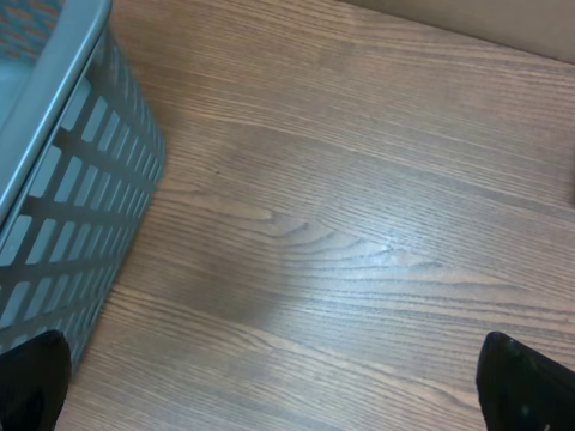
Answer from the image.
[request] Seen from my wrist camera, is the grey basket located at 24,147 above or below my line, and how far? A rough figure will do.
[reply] 3 centimeters up
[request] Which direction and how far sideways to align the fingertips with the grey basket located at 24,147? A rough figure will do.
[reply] 9 centimeters left
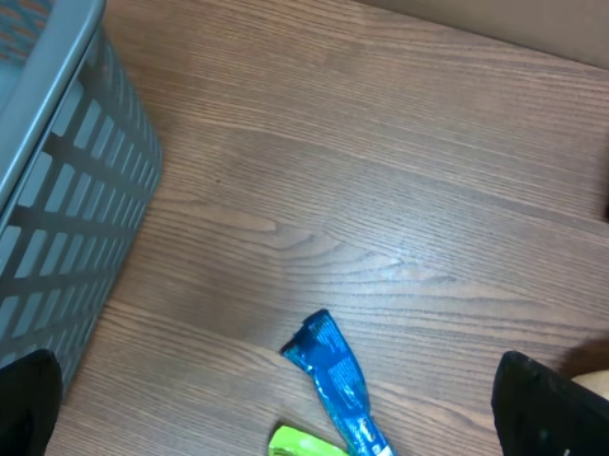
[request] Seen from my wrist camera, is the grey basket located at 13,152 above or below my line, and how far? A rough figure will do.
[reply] 3 centimeters up
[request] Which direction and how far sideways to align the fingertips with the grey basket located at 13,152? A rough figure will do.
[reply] 9 centimeters left
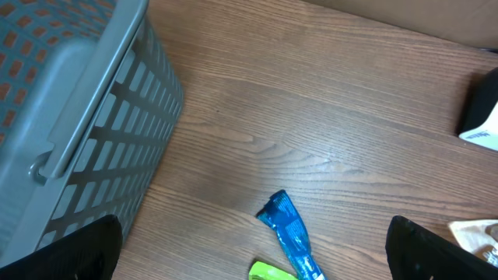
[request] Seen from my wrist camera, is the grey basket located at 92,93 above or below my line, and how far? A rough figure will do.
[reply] 3 centimeters up
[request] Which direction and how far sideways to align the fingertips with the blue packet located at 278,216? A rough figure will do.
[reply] 4 centimeters right
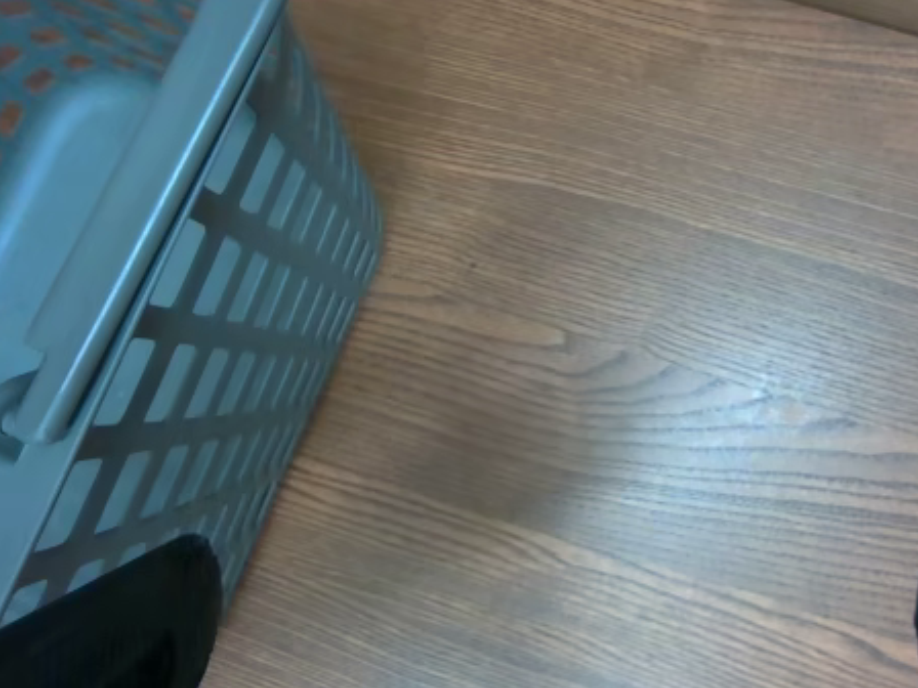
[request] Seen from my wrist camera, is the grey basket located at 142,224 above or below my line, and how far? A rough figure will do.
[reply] 3 centimeters up
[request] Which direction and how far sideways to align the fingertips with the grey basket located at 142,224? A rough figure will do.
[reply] 9 centimeters left
